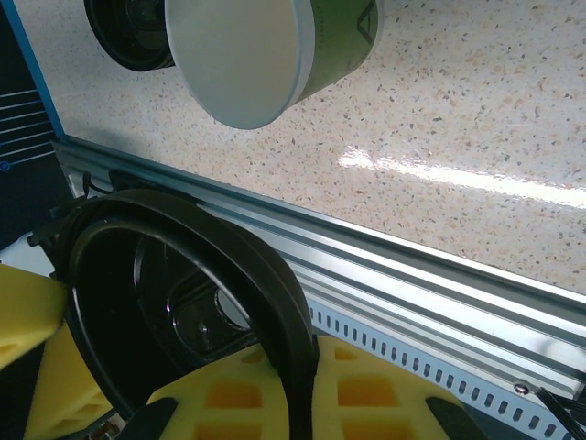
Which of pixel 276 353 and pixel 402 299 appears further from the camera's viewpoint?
pixel 402 299

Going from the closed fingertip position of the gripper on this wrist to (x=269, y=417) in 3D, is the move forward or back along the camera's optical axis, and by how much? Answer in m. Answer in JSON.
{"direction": "back", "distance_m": 0.036}

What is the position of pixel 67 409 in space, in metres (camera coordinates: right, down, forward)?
(-0.085, 0.069, 0.133)

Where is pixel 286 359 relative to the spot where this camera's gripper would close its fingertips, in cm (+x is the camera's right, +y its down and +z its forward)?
(-0.3, -0.7, -1.9)

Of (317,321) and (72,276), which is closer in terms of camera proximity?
(72,276)

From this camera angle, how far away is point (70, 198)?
2.378 ft

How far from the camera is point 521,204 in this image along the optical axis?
22.4 cm

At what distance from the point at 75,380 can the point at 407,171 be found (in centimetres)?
23.0

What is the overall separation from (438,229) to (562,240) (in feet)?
0.25

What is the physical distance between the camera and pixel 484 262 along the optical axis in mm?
256

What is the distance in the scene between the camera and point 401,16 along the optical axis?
0.716 feet

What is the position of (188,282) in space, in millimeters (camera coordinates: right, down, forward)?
(-36, 20, 121)

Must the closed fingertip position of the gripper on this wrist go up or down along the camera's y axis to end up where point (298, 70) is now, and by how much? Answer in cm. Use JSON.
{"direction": "up", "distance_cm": 10.0}

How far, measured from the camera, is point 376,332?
0.36 meters

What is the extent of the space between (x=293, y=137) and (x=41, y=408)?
24.8 cm

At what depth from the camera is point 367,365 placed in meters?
0.07

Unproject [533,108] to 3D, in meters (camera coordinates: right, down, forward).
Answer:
(0.134, -0.064, 0.198)

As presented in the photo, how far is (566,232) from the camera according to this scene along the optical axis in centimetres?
21.5

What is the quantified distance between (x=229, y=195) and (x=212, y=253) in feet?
1.09

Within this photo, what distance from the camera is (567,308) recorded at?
237mm

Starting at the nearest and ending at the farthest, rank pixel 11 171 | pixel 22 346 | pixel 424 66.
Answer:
1. pixel 22 346
2. pixel 424 66
3. pixel 11 171

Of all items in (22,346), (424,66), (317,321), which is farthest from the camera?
(317,321)

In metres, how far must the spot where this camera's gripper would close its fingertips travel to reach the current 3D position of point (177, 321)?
0.06

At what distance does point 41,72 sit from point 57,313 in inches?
24.62

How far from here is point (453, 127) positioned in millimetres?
229

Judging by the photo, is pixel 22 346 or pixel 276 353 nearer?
pixel 276 353
